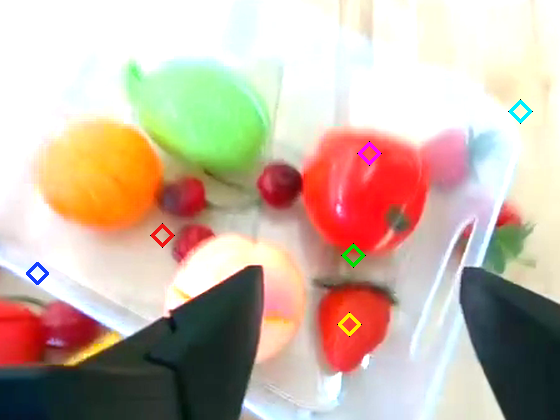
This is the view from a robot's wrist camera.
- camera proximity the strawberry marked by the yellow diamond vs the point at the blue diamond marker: The strawberry marked by the yellow diamond
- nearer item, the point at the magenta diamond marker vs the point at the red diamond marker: The point at the magenta diamond marker
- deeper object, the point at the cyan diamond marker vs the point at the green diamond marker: The point at the cyan diamond marker
